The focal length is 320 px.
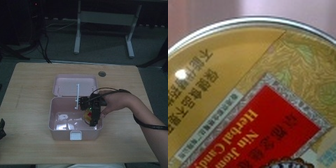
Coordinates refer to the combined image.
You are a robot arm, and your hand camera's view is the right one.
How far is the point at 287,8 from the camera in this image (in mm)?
213

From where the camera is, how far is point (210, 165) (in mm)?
81

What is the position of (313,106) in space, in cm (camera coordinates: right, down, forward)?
(1.4, 0.5, 7.7)

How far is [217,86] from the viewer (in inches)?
2.98

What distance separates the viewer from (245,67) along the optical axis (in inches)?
2.94

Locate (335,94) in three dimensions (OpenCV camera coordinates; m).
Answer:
(0.019, 0.003, 0.077)

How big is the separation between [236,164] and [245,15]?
0.490 ft

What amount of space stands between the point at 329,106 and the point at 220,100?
0.086 feet

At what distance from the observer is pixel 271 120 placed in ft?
0.256

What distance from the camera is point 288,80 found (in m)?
0.076

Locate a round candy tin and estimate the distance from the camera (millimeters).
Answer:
(260,141), 79 millimeters

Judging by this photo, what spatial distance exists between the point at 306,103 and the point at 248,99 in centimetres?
1.4

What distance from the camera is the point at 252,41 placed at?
0.241 feet

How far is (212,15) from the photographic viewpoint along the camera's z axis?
214 mm

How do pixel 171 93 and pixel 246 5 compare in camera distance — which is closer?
pixel 171 93

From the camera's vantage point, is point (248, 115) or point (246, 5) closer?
point (248, 115)
